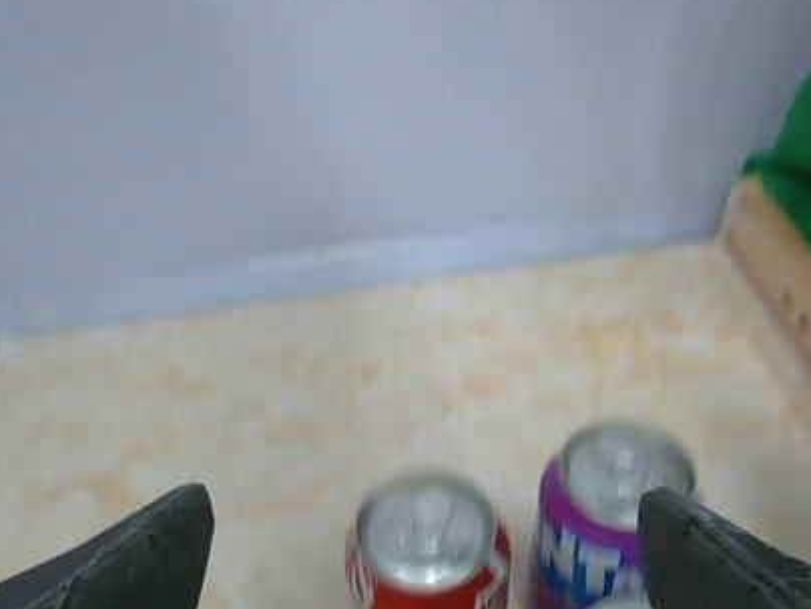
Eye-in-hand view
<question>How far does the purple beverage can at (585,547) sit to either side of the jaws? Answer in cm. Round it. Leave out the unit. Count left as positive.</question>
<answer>-6</answer>
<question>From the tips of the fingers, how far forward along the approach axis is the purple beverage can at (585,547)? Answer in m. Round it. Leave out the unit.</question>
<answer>0.07</answer>
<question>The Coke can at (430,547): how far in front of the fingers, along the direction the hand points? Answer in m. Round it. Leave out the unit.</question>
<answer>0.07</answer>
